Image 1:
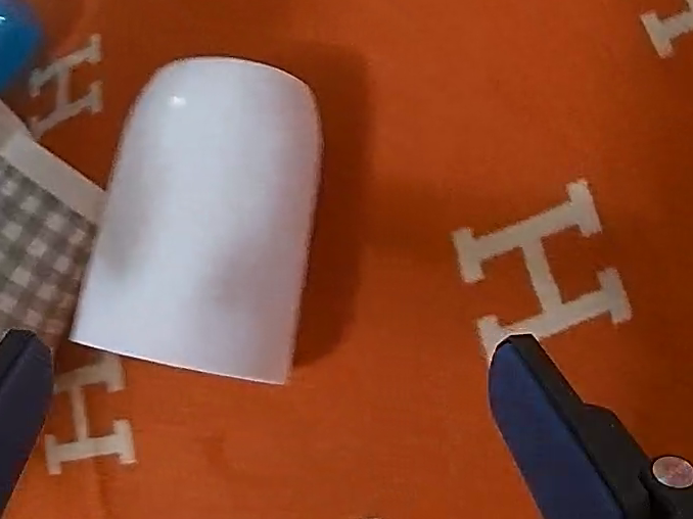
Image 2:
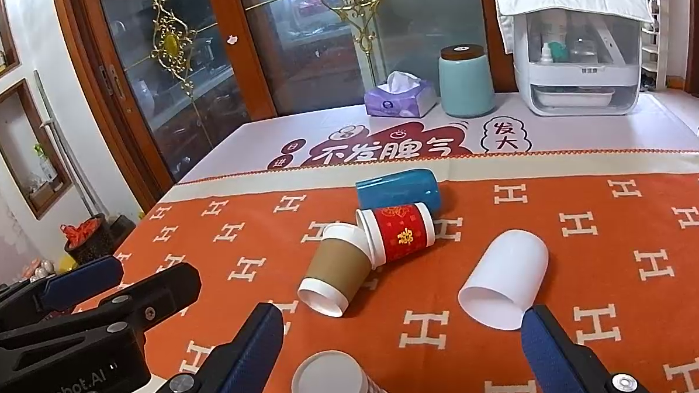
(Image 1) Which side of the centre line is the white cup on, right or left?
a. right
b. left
b. left

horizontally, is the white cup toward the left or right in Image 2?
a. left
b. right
b. right

